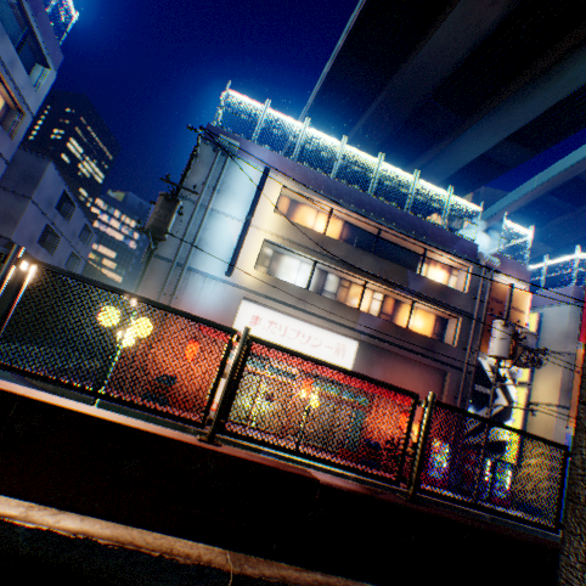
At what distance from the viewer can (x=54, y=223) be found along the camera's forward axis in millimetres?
29491

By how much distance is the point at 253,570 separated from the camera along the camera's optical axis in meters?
3.33

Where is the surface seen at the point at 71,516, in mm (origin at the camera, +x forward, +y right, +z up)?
(3195, -1867, -1871)

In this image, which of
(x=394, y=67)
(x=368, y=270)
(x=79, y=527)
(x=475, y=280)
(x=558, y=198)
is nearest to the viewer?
(x=79, y=527)

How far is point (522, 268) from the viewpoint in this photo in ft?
74.3

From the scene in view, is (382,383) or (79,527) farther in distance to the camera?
(382,383)

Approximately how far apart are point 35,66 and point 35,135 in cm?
6813

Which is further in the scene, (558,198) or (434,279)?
(558,198)

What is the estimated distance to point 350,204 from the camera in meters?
20.1

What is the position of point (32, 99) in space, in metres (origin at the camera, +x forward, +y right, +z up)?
(20.04, -13.77, 10.23)

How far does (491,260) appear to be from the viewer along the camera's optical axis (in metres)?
21.5

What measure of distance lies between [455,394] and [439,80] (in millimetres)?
20351

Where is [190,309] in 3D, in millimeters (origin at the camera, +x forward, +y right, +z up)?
(16846, -4515, -711)

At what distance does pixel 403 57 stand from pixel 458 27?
16.8 ft

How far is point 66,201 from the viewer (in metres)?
31.9

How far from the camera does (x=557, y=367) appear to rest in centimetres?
2240

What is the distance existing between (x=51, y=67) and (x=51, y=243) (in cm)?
1445

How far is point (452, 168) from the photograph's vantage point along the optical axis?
3405 cm

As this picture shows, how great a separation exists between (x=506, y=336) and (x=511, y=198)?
27.0m

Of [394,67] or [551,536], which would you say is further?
[394,67]

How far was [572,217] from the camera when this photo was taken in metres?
35.0

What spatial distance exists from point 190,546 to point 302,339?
1502 cm

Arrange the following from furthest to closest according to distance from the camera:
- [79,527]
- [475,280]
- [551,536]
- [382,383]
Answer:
[475,280] > [551,536] > [382,383] > [79,527]
